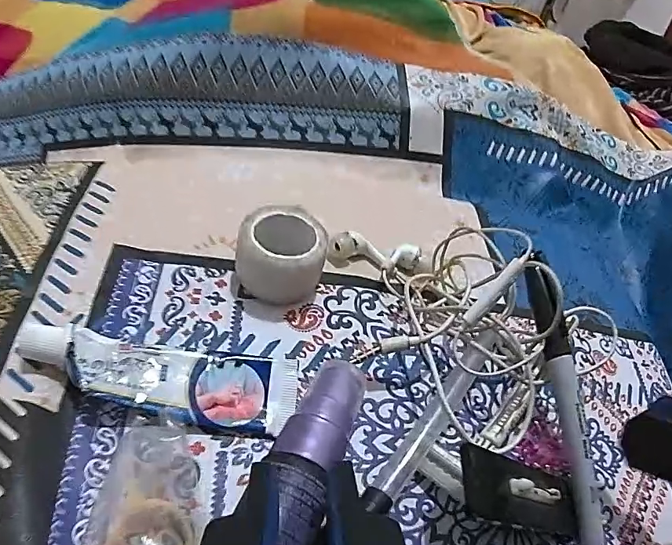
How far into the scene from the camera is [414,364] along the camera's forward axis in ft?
0.640

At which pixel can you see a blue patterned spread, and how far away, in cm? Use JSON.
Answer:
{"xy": [578, 204], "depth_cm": 37.7}

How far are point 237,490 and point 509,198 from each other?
11.79 inches

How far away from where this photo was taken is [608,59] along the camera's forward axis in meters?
1.054

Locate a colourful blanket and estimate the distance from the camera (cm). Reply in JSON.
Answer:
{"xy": [145, 9], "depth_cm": 40.4}

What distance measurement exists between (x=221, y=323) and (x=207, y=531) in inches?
4.35

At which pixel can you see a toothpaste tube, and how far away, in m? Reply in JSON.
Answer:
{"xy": [162, 374], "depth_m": 0.153}

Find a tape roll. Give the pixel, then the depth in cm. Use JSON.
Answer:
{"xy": [281, 251], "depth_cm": 19.8}

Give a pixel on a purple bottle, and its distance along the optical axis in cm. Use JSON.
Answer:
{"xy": [315, 445], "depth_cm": 13.5}

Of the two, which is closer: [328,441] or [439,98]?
[328,441]

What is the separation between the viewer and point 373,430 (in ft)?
0.554

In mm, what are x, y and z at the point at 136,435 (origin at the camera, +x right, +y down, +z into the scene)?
(-66, 52, 143)

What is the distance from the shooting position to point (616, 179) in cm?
39.4

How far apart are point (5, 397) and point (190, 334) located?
0.075m

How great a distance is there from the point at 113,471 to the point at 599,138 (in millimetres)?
460

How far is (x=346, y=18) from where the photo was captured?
13.77 inches

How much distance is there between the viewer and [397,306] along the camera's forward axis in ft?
0.706

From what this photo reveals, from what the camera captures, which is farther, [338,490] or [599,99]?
[599,99]

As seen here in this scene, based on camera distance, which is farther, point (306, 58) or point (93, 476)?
point (306, 58)

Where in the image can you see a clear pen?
(428,432)

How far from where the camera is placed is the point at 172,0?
42.3 centimetres

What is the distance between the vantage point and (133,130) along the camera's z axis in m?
0.317

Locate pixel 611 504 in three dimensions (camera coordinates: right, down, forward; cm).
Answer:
(12.3, 9.4, 16.7)
